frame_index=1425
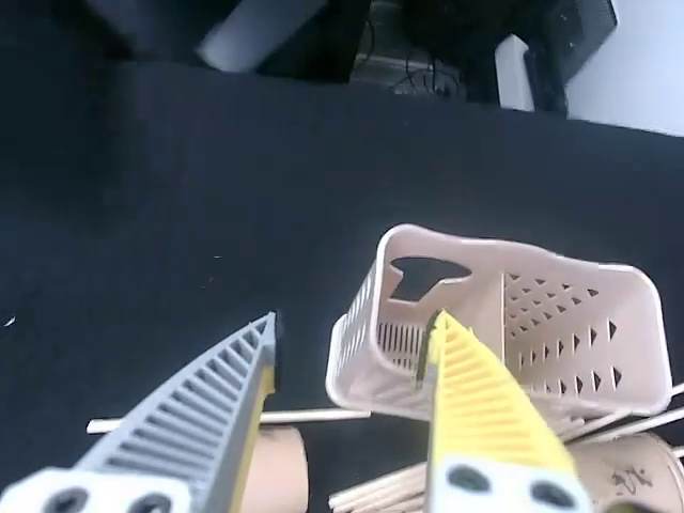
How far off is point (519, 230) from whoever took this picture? 0.458 m
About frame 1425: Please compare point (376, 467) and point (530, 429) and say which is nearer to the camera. Point (530, 429)
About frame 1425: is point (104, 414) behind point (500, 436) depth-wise Yes
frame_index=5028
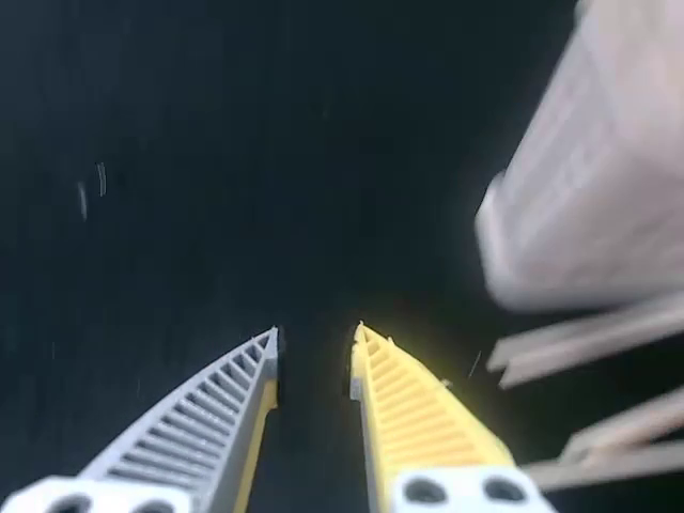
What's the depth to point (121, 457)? 0.080 m
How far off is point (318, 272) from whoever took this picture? 0.263 m
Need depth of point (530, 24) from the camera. 0.286 m
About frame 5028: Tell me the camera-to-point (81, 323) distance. 0.276 m
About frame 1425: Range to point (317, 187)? 0.454 m
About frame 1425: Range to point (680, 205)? 0.490 m
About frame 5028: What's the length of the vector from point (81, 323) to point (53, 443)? 0.065 m
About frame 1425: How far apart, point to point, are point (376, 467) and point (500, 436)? 0.291 m
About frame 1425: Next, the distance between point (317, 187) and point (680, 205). 0.367 m
